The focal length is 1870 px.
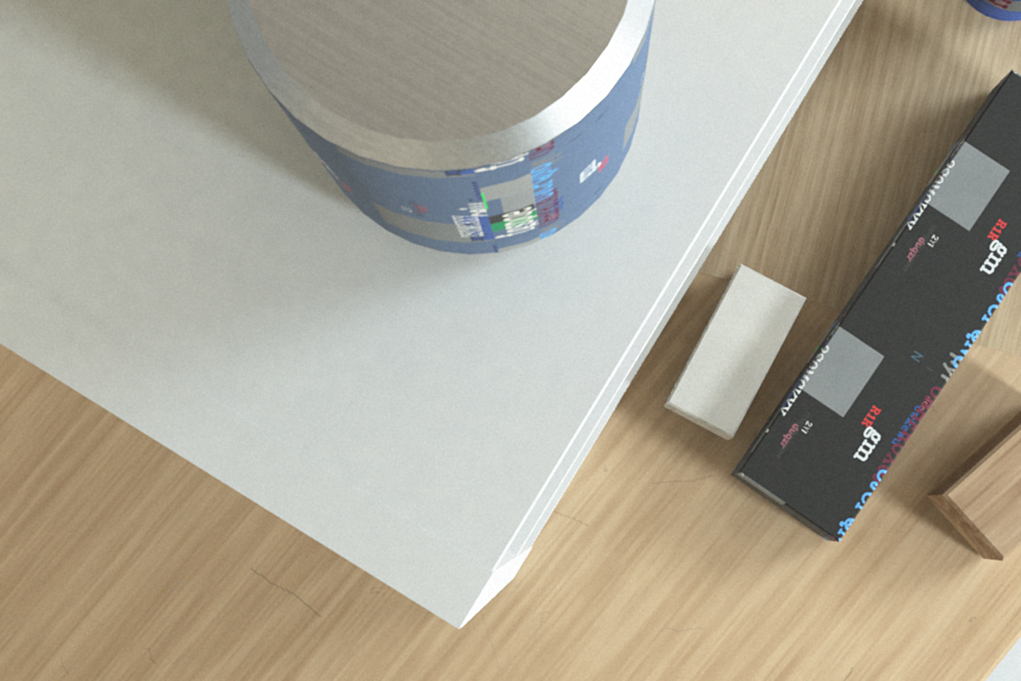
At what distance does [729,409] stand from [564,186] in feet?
1.222

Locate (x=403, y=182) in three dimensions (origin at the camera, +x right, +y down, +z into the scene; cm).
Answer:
(-1.9, -2.8, 32.8)

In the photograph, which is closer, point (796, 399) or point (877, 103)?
point (796, 399)

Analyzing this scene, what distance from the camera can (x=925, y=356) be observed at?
0.712 metres

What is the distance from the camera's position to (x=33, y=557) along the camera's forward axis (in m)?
0.755

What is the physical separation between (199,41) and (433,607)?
0.453 ft

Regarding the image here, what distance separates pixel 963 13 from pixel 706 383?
188 millimetres

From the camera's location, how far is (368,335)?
1.369 feet

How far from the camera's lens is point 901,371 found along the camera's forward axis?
71.2 centimetres

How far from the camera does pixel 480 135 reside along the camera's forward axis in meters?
0.309

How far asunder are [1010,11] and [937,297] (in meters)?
0.125

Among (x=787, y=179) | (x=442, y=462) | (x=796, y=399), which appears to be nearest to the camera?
(x=442, y=462)

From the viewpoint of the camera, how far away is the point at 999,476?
2.323 feet

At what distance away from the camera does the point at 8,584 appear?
754 millimetres

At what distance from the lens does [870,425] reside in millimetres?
710

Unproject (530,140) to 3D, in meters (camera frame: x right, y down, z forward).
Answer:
(0.003, -0.033, 0.311)

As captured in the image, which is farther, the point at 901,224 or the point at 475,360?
the point at 901,224
